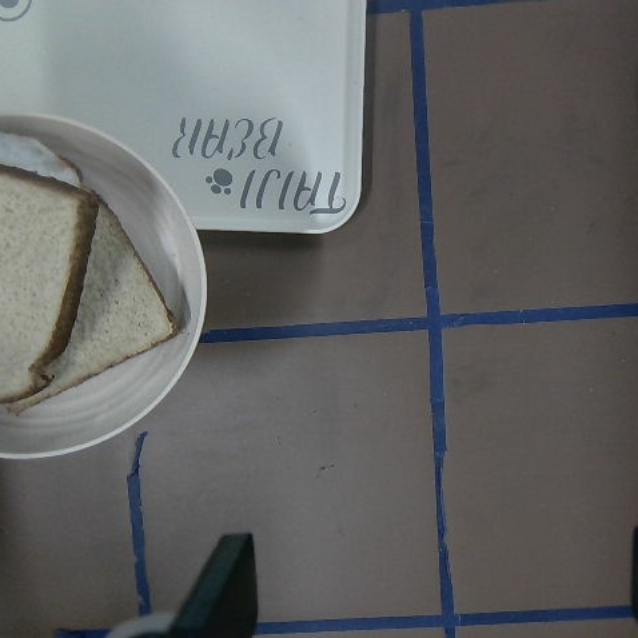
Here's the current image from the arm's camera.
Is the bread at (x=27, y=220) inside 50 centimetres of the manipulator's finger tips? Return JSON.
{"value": true}
